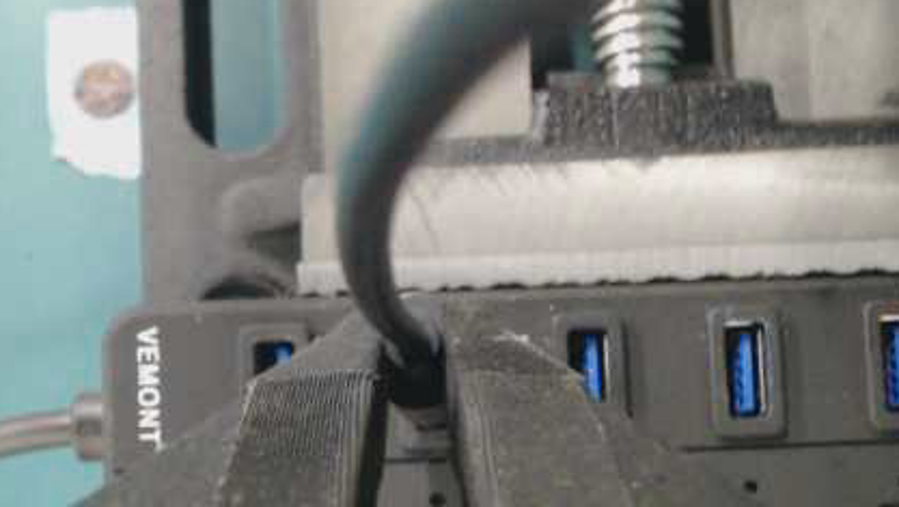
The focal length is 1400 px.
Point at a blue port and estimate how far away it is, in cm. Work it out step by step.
Position in the image: (747, 335)
Opposite edges: (743, 324), (747, 416)
Size in the image = √((747 − 743)² + (416 − 324)²) = 92 px
Real size ≈ 1.3 cm
Depth = focal length × real size / size in the image = 1400 × 1.3 / 92 = 19.8 cm
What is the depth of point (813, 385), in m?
0.19
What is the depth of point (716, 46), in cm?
22.4
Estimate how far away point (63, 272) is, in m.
0.25
